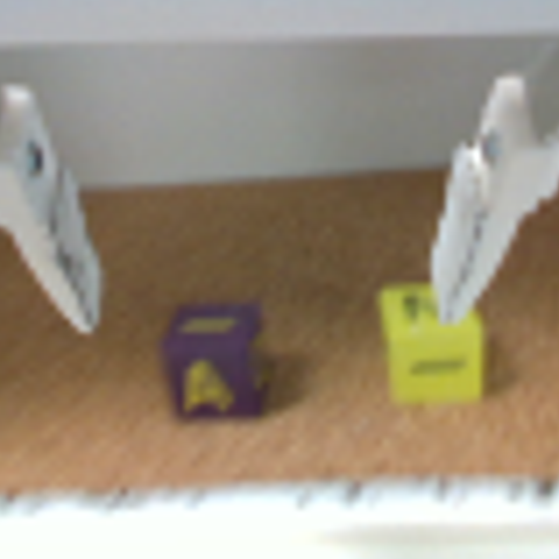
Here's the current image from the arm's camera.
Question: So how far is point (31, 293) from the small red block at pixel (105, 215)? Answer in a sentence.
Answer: This image doesn't seem to have a small red block in it.

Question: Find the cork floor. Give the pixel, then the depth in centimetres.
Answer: (307, 244), 41cm

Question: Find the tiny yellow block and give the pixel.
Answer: (435, 336)

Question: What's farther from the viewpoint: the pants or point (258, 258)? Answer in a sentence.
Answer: I can't find the pants in this picture.

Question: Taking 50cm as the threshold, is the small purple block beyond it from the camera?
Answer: No

